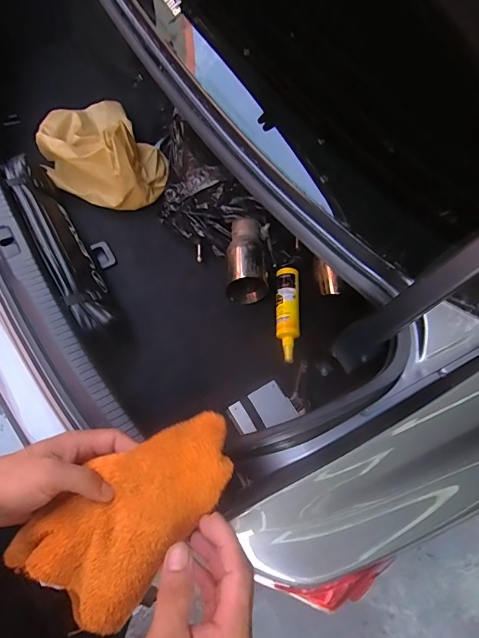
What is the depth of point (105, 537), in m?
0.333
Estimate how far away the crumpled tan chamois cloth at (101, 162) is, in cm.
101.8
